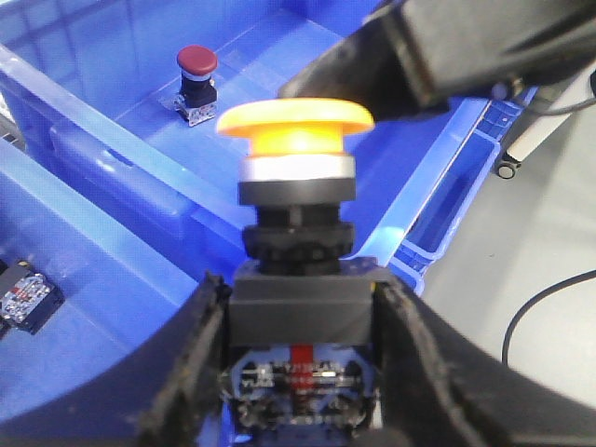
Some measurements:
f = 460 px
- Tell me the distance from the viewpoint to the point at [91, 158]. Answer in millimeters.
- Around 276 mm.
- closer one? the point at [230, 91] / the point at [486, 322]
- The point at [230, 91].
- What's the camera's distance to the point at [264, 341]? Answer in millimeters.
- Around 100 mm.
- If I'm looking through this camera, how far away is the point at [84, 403]? Answer in millimeters.
- Around 61 mm.
